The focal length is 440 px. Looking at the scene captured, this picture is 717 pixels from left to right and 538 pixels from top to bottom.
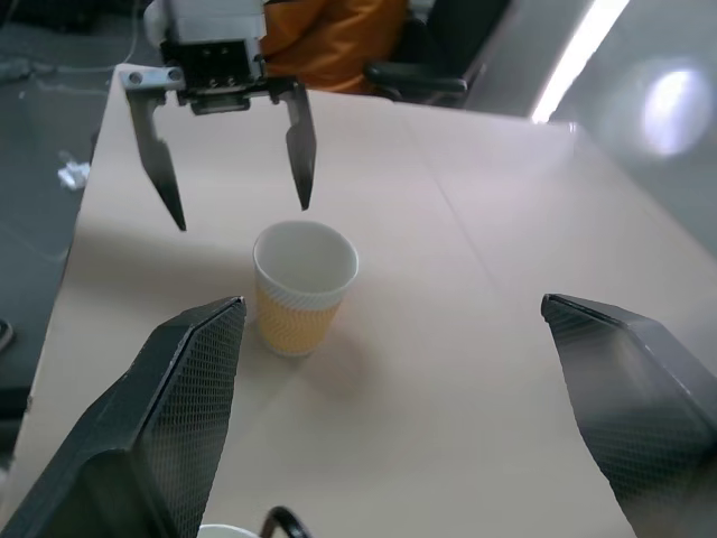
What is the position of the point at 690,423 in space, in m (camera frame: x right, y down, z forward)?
(0.047, 0.021, 0.061)

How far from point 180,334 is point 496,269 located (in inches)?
18.29

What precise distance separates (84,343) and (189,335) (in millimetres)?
296

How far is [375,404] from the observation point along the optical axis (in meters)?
0.341

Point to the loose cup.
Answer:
(303, 280)

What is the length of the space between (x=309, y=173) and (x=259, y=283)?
0.082 metres

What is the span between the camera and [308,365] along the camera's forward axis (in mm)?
348

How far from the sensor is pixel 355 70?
3.186ft

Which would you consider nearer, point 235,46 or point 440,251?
point 235,46

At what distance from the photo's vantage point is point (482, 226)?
550mm

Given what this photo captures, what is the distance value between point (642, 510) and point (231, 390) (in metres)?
0.076

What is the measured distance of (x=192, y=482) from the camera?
7.1 cm

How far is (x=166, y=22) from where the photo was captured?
225mm

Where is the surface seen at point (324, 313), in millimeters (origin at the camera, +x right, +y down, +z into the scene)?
(-21, 30, 312)

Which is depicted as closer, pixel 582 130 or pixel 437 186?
pixel 437 186

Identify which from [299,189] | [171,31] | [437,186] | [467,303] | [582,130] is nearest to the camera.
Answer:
[171,31]

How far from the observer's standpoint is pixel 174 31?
0.225 m

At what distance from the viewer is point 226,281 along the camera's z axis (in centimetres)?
38.3
